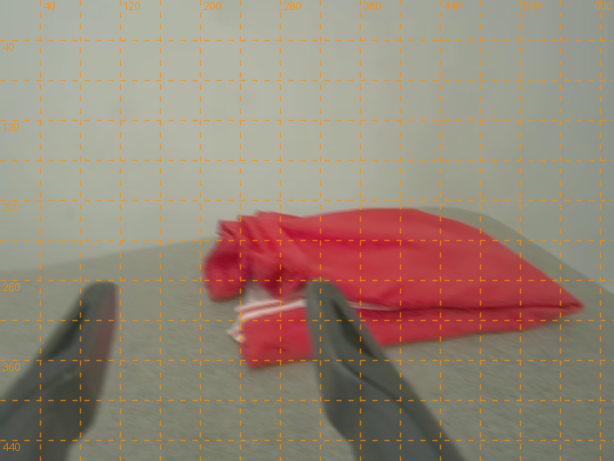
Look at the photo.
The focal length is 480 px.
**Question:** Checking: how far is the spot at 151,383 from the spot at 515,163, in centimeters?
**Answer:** 56

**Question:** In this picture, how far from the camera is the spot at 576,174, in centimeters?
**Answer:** 69

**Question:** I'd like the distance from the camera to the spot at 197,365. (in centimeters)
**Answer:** 27

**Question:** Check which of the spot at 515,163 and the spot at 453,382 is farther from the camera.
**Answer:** spot at 515,163

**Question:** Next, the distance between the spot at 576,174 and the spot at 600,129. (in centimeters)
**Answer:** 6

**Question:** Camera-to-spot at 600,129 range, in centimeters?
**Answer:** 67

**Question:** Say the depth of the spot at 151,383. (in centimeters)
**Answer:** 25

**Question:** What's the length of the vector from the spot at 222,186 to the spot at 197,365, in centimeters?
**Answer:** 35

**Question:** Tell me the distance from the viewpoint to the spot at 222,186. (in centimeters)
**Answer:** 59

